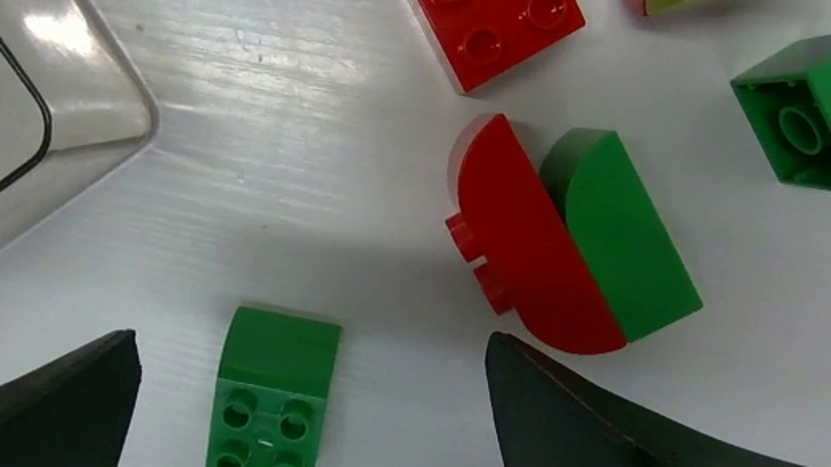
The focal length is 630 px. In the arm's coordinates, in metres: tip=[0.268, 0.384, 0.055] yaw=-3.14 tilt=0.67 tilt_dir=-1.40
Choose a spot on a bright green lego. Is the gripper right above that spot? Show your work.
Bright green lego: pixel (276, 368)
Going straight down, the gripper lands at: (332, 307)
Error right in the picture ≈ -0.013 m
Error up in the picture ≈ -0.013 m
Picture right, in the arm's axes = (cos(yaw), sin(yaw)) = (cos(-3.14), sin(-3.14)) = (-1.000, -0.002)
Picture up, in the arm's axes = (-sin(yaw), cos(yaw)) = (0.002, -1.000)
Move = error right × picture right + error up × picture up = -0.013 × (-1.000, -0.002) + (-0.013) × (0.002, -1.000) = (0.013, 0.013) m
Goal = tip + move = (0.268, 0.384) + (0.013, 0.013) = (0.281, 0.397) m
Length of the move = √(0.013² + 0.013²) = 0.018 m
Lined up (within 0.02 m)? 0.018 < 0.02, so yes
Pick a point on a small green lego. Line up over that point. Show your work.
Small green lego: pixel (783, 94)
Going straight down, the gripper lands at: (332, 307)
Error right in the picture ≈ 0.111 m
Error up in the picture ≈ 0.061 m
Picture right, in the arm's axes = (cos(yaw), sin(yaw)) = (cos(-3.14), sin(-3.14)) = (-1.000, -0.002)
Picture up, in the arm's axes = (-sin(yaw), cos(yaw)) = (0.002, -1.000)
Move = error right × picture right + error up × picture up = 0.111 × (-1.000, -0.002) + 0.061 × (0.002, -1.000) = (-0.111, -0.061) m
Goal = tip + move = (0.268, 0.384) + (-0.111, -0.061) = (0.157, 0.323) m
Length of the move = √((-0.111)² + (-0.061)²) = 0.127 m
Lined up before moving (within 0.02 m)? 0.127 ≥ 0.02, so no
